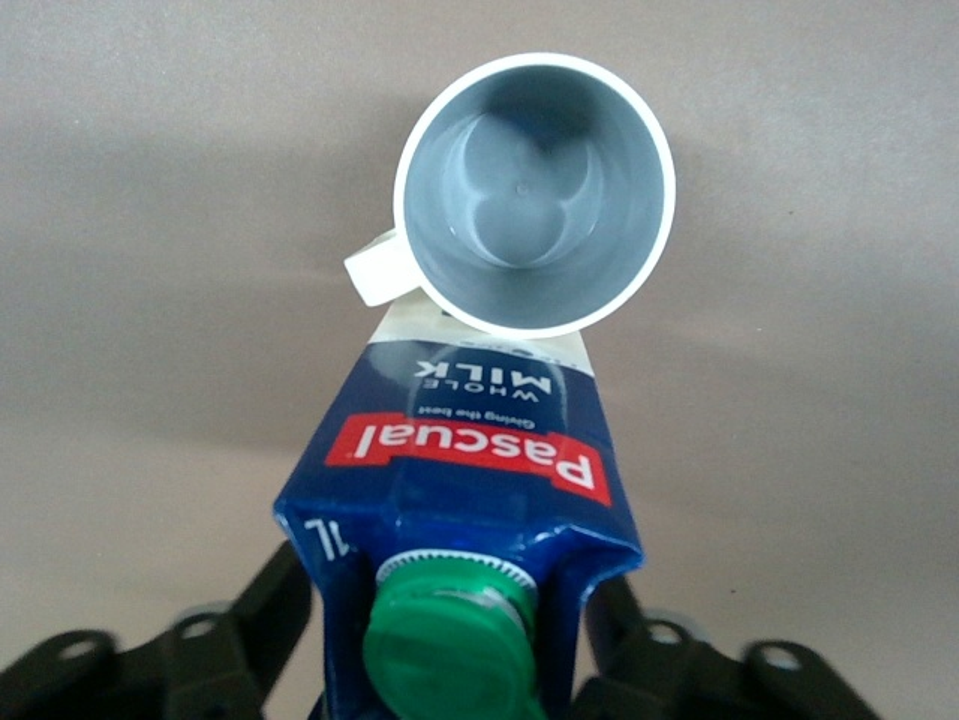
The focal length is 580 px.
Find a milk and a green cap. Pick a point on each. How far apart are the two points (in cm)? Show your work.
Milk: pixel (463, 512), depth ≈ 11.1 cm
Green cap: pixel (451, 636), depth ≈ 10.4 cm
Offset across the image ≈ 2.1 cm
Depth offset = 11.1 - 10.4 = 0.7 cm
Total distance = √(offset across the image² + depth offset²) = √(2.1² + 0.7²) = 2.2 cm
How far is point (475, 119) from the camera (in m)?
0.247
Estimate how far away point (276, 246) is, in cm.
27.3
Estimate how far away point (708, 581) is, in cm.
33.1
